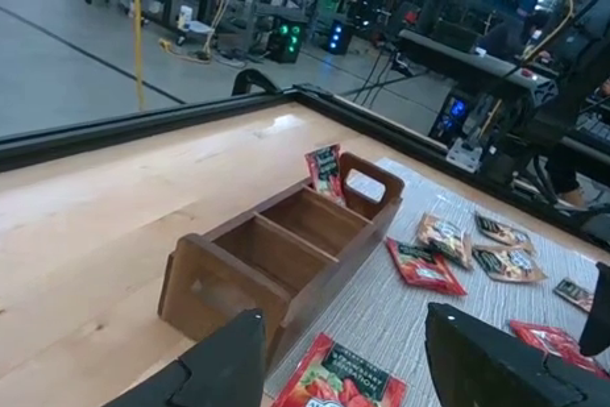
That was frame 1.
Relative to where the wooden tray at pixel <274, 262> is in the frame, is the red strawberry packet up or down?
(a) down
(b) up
a
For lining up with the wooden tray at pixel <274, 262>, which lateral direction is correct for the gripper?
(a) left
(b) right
a
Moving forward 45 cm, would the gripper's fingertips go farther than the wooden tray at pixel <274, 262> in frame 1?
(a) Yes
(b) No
a
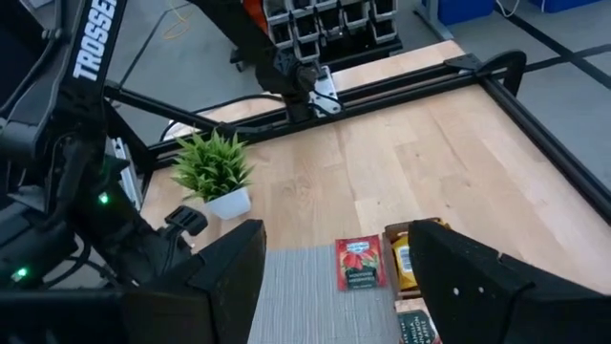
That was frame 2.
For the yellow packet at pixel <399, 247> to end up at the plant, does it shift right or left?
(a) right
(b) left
b
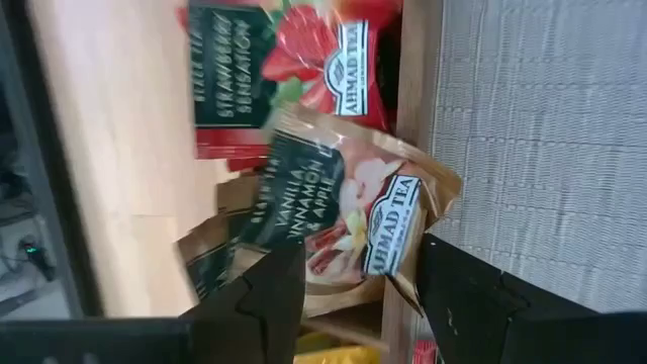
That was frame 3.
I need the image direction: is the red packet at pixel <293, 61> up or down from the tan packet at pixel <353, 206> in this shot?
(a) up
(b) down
a
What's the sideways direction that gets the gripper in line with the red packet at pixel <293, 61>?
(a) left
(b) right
a
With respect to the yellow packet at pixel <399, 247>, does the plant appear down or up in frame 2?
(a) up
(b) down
a
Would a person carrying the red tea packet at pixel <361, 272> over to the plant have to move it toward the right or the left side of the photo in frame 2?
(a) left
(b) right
a
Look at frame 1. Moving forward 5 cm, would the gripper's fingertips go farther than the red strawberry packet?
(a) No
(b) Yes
a
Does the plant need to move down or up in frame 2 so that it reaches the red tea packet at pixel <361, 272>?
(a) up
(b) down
b
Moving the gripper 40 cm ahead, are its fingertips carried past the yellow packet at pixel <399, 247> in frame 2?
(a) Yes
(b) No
a
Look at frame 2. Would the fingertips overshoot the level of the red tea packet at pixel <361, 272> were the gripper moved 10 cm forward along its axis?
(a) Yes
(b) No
b
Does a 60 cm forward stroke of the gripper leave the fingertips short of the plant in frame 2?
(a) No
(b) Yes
a
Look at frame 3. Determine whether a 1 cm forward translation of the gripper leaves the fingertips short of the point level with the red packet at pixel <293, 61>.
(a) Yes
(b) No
a
